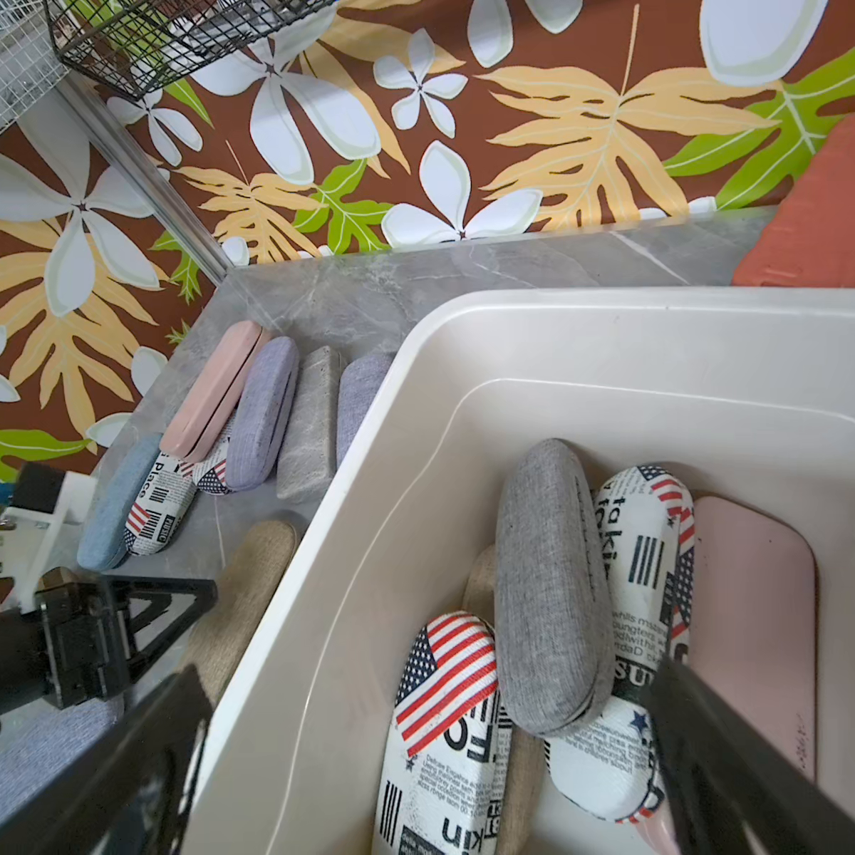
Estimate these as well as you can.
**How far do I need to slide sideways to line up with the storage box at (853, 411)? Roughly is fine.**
7 inches right

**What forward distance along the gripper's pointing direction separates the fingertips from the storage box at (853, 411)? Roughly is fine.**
5 inches

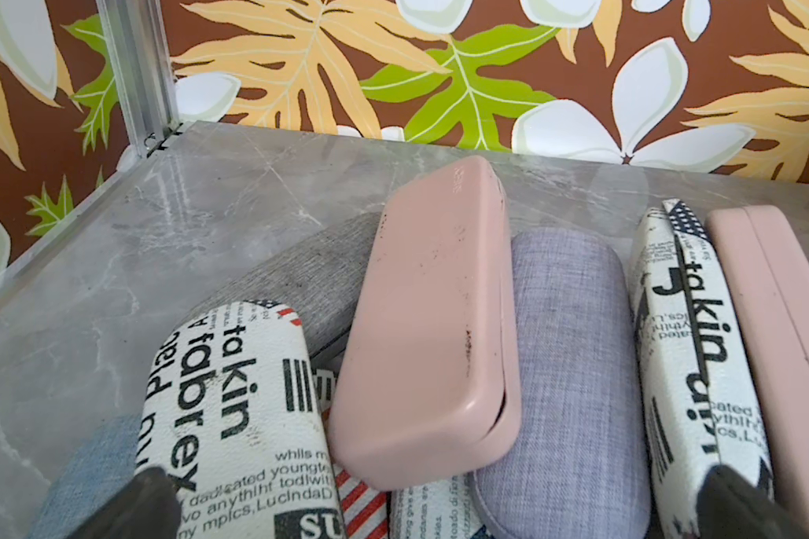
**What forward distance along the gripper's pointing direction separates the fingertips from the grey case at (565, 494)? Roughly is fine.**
2 inches

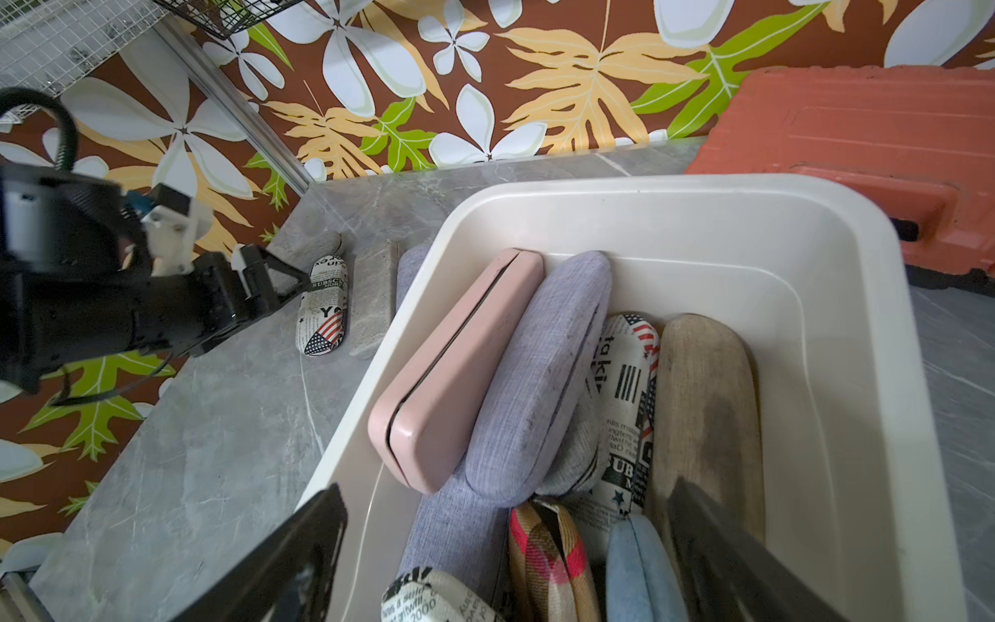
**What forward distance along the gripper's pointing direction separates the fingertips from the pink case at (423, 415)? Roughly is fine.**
3 inches

